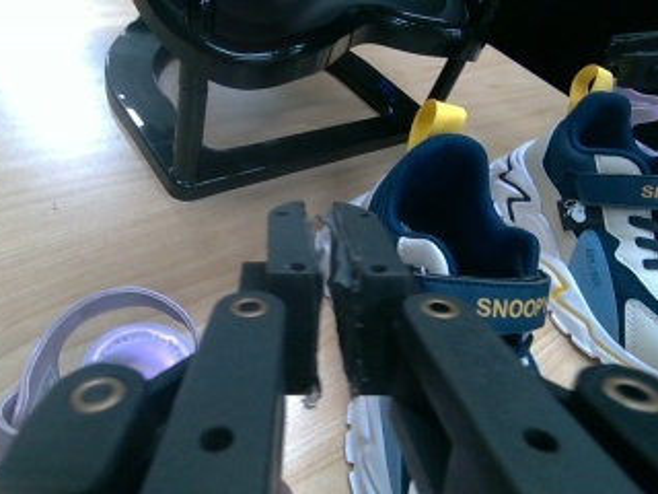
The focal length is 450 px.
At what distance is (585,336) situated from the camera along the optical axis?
29.9 cm

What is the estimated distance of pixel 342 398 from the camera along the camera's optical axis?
0.756ft

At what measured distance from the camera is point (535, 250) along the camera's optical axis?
0.661 feet

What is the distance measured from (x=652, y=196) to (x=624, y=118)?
0.082 metres

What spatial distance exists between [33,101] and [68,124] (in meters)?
0.035

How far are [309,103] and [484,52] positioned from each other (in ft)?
1.147

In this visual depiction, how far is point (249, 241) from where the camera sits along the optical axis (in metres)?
0.280

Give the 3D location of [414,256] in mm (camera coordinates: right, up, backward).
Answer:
(35, -4, -191)

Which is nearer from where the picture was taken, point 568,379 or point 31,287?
point 31,287

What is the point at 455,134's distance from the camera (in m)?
0.226

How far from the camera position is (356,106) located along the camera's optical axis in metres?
0.431

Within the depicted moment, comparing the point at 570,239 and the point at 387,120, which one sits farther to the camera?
the point at 387,120

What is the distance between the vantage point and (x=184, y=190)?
27.9 centimetres

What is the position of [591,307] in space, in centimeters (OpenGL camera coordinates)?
(16.5, -3.8, -29.7)

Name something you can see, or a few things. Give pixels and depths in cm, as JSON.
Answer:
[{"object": "sandal", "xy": [101, 340], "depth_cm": 19.7}]

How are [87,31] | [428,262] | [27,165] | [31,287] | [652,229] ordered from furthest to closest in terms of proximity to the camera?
[87,31] > [652,229] > [27,165] > [31,287] > [428,262]

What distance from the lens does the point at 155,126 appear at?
1.000 ft

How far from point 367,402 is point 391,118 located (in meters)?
0.278
